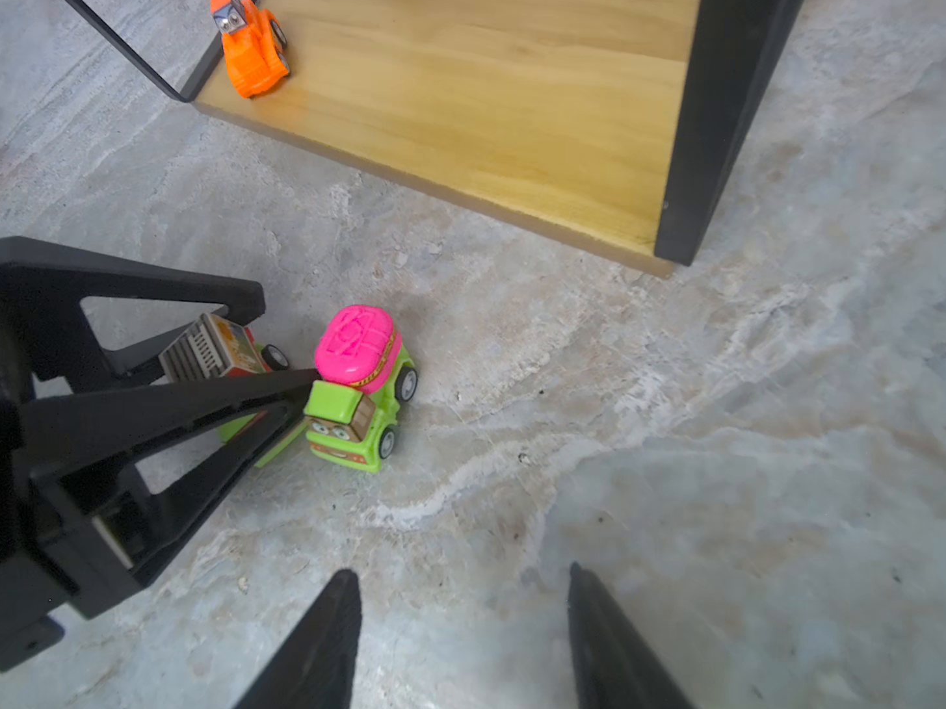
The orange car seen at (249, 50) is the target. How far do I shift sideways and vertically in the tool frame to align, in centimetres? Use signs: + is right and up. -10.3, 11.2
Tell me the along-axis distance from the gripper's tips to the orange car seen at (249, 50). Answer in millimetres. 198
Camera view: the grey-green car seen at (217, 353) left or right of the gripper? left
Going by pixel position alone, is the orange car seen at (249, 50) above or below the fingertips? above
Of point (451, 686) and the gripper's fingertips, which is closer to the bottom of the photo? point (451, 686)
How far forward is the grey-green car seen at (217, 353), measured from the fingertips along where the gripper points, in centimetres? 8.4
